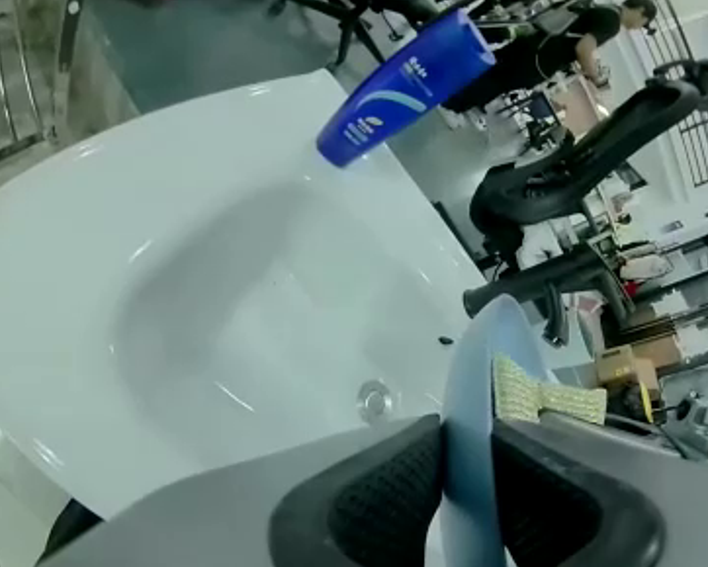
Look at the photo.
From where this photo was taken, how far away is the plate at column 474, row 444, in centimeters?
9.1cm
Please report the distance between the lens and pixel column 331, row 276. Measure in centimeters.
29.9cm
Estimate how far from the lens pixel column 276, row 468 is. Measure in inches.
3.0in
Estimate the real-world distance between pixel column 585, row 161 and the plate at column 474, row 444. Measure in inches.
32.3in
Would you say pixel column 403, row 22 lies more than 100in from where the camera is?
no
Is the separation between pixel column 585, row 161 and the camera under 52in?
yes
